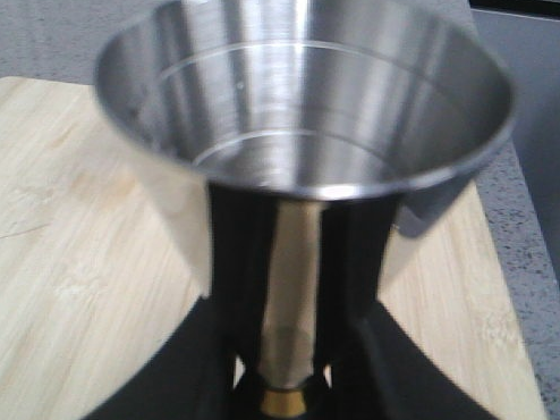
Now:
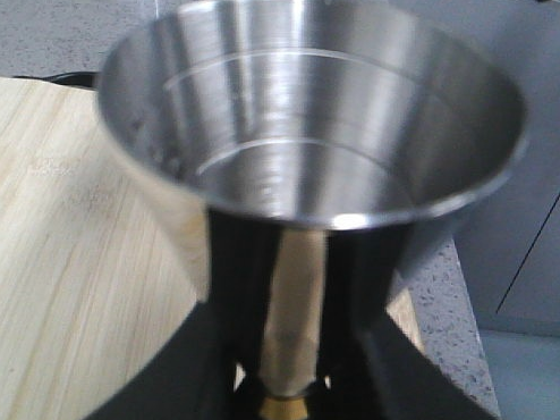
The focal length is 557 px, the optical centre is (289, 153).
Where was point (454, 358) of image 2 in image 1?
[554, 369]
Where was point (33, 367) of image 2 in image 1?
hidden
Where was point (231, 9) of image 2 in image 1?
moved
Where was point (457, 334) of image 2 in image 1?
[556, 347]
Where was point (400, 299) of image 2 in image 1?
[505, 307]
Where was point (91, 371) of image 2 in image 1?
hidden
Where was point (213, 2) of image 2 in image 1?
moved
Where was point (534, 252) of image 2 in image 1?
out of view
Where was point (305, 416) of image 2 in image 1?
moved
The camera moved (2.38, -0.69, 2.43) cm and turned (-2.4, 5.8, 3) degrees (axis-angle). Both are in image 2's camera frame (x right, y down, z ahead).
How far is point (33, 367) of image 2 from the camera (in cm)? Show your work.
Same point in image 1: hidden, so can't triangulate
Estimated depth ≈ 17.7 cm
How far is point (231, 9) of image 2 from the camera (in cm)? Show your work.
Same point in image 1: it moved, so can't triangulate
Estimated depth ≈ 10.7 cm
